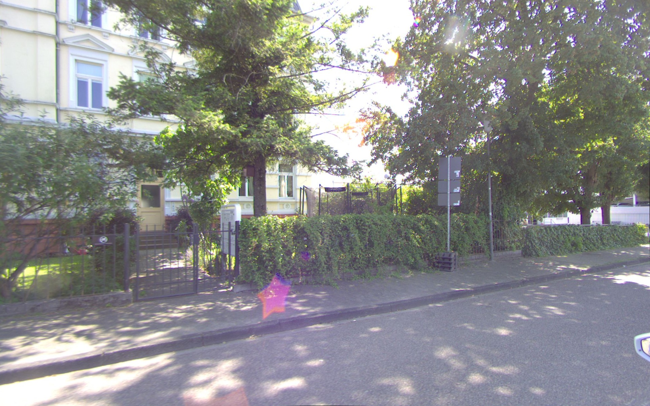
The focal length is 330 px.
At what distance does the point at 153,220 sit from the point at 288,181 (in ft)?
25.6

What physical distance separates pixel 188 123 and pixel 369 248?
4799 millimetres

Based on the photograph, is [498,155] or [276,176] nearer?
[498,155]

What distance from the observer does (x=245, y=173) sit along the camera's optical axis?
884cm

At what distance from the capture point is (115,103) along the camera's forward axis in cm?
619

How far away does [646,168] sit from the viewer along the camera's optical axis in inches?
804

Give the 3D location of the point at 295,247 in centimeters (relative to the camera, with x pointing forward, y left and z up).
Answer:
(706, 68, -86)

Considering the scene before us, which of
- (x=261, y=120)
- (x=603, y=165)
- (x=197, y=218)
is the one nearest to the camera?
(x=261, y=120)

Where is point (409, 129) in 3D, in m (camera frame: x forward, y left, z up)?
(9.99, -2.45, 2.21)

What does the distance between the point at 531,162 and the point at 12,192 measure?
13.4 m

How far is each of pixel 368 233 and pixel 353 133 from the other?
7.72 ft

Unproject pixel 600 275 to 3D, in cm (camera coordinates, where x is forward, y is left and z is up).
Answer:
(831, -681, -167)

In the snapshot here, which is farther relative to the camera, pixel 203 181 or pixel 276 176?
pixel 276 176

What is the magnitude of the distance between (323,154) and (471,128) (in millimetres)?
6571

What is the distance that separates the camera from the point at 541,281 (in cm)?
769

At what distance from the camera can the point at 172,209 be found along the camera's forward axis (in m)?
16.6

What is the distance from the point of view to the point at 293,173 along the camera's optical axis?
20151mm

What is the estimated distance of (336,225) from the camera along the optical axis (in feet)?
25.0

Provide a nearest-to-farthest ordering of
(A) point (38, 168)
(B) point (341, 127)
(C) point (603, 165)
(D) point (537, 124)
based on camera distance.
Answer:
(A) point (38, 168)
(B) point (341, 127)
(D) point (537, 124)
(C) point (603, 165)

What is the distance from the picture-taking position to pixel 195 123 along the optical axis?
19.1 feet

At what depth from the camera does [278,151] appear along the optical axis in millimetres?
6979

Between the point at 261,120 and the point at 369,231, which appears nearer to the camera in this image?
the point at 261,120

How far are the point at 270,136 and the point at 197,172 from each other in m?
4.58
